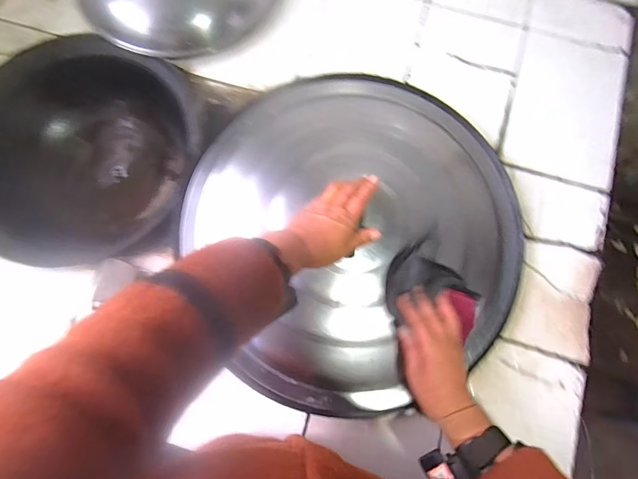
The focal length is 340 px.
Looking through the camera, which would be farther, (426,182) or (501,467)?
(426,182)

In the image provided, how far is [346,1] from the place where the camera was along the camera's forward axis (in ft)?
2.220

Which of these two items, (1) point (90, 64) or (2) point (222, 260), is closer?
(2) point (222, 260)

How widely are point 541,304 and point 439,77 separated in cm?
44.2

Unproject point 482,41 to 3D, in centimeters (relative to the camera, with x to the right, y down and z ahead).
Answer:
(32.0, -38.8, 66.9)

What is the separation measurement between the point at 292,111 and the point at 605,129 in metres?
0.563

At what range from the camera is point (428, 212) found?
0.509 meters

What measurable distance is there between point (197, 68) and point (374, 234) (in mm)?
470

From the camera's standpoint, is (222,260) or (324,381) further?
(324,381)

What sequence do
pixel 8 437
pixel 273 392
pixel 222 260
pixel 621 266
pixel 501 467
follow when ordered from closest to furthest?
pixel 8 437, pixel 222 260, pixel 501 467, pixel 273 392, pixel 621 266

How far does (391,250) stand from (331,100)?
273 mm

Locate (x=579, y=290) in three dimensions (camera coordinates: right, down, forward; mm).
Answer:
(426, 83, 558)

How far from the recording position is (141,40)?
671 mm

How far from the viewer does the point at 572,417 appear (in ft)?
1.699

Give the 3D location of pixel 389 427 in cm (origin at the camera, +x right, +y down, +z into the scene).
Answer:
(10.5, 28.2, 51.2)

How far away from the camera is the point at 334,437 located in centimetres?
51.0

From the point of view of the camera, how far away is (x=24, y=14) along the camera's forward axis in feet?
2.164

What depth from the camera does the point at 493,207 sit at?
21.03 inches

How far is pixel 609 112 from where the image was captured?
620mm

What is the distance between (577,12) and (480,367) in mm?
716

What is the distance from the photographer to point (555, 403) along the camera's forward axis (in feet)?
1.729

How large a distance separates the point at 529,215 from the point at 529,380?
0.884 ft

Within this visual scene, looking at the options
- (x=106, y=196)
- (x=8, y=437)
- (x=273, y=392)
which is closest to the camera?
(x=8, y=437)
